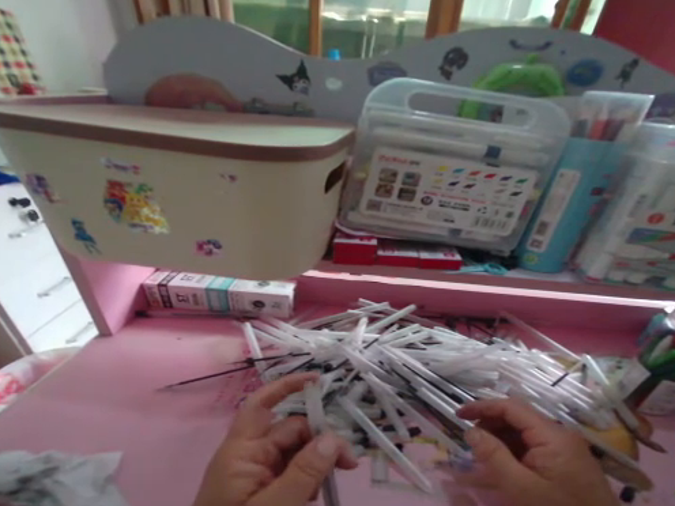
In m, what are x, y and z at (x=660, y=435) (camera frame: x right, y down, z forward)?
(0.297, 0.224, 0.344)

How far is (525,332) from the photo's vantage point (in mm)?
492

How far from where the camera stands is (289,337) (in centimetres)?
45.3

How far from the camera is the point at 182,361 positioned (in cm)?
43.2

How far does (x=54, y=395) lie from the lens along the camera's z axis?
0.38 metres

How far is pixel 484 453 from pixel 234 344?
1.002 ft

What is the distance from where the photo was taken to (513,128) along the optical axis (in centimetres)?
34.5

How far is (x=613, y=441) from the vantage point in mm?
335

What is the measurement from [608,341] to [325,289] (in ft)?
1.22

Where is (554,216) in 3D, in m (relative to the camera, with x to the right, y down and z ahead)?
(0.186, -0.039, 0.360)

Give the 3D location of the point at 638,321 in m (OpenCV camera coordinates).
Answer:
(0.378, 0.116, 0.498)

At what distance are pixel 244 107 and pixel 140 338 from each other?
1.112 feet

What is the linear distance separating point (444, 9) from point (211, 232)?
245.3cm

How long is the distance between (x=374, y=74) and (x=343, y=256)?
0.707 feet

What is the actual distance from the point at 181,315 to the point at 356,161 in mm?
330

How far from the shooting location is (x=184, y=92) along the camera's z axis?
43.2 centimetres

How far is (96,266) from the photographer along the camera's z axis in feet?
1.43

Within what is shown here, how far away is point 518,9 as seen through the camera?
9.577 ft
